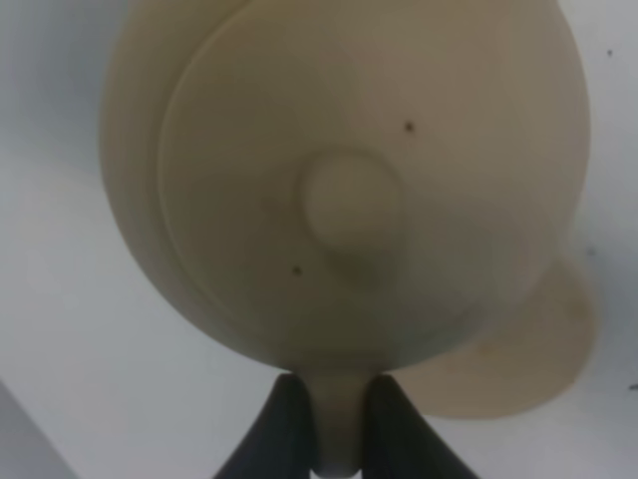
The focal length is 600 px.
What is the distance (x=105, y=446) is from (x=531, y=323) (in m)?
0.275

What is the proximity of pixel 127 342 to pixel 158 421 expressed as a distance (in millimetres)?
60

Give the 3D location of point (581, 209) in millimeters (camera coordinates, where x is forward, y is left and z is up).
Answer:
(214, -90, 12)

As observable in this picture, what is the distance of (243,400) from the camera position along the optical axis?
320 millimetres

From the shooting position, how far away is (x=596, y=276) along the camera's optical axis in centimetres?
22.5

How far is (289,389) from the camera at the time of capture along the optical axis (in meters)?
0.110

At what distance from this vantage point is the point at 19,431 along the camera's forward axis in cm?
37.5

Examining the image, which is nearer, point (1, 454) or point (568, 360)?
point (568, 360)

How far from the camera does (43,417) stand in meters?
0.381

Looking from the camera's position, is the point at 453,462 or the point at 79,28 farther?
the point at 79,28

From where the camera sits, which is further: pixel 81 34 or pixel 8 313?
pixel 8 313

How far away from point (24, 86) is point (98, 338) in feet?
0.452

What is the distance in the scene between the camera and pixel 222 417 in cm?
33.2

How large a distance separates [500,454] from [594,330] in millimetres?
93

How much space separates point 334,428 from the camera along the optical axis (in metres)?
0.105

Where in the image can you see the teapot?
[349, 200]

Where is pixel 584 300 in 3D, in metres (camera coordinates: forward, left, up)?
(0.229, -0.098, -0.021)

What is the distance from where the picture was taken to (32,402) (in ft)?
1.232
